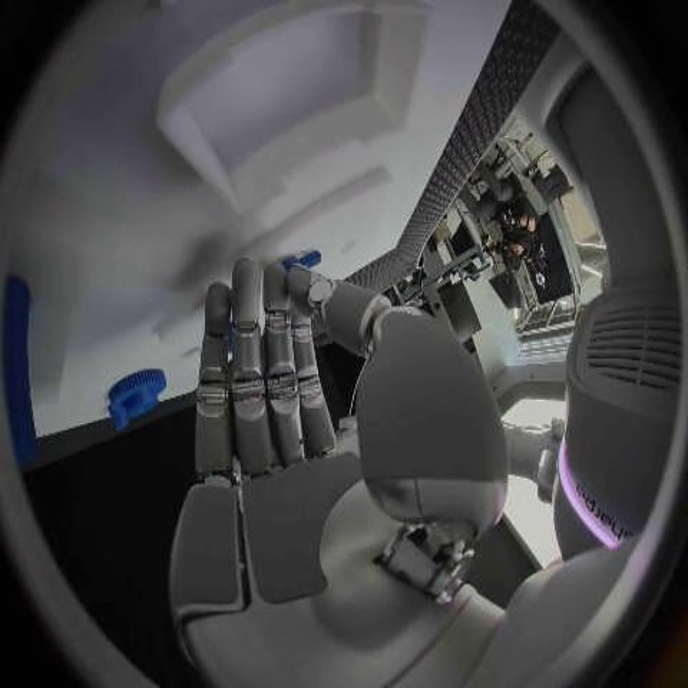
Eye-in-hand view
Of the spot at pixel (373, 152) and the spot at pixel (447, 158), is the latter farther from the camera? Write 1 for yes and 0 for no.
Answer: 1
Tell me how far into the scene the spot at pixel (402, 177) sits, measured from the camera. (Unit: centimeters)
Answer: 11.0
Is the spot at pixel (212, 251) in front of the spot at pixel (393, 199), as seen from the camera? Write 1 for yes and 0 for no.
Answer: 1
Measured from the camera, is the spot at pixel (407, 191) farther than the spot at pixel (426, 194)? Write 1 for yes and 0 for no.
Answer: 0
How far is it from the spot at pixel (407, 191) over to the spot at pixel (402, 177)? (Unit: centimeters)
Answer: 2.6
